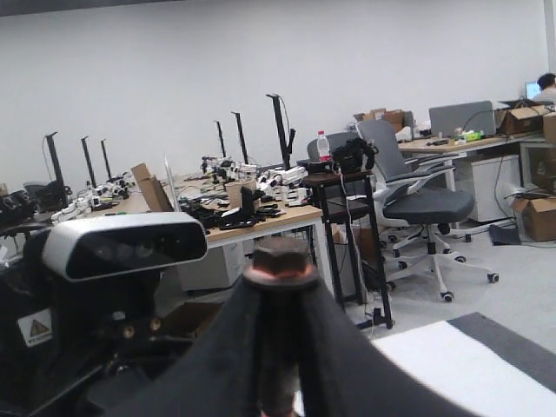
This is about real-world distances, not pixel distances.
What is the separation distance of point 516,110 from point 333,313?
12.074 feet

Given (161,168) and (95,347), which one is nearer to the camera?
(95,347)

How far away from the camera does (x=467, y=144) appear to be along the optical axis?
319.6 centimetres

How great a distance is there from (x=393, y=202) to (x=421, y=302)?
614 millimetres

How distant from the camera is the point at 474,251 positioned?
293.6 cm

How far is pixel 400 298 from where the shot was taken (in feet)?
8.03

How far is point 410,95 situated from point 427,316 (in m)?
2.93

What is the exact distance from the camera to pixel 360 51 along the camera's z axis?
436.4 centimetres

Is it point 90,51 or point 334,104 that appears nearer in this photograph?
point 90,51

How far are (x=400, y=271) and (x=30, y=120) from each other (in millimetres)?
3353

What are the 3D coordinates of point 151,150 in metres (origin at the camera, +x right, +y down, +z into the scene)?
(-1.210, -0.361, 4.074)

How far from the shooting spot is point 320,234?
1853 millimetres

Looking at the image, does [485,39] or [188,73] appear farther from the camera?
[485,39]

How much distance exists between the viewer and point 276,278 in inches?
4.04

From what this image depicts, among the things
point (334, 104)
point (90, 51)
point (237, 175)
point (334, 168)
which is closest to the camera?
point (334, 168)

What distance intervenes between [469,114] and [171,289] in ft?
8.94

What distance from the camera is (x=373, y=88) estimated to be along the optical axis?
4448 mm

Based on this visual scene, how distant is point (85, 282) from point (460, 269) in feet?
9.19

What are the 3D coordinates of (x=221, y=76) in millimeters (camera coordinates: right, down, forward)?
(-551, -1078, 4114)

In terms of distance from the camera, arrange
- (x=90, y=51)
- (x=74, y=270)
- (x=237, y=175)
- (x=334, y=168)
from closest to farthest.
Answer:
(x=74, y=270) → (x=334, y=168) → (x=237, y=175) → (x=90, y=51)

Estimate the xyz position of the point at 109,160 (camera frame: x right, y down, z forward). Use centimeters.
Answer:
(-157.0, -26.3, 398.7)

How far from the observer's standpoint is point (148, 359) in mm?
187

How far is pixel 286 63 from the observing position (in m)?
4.23
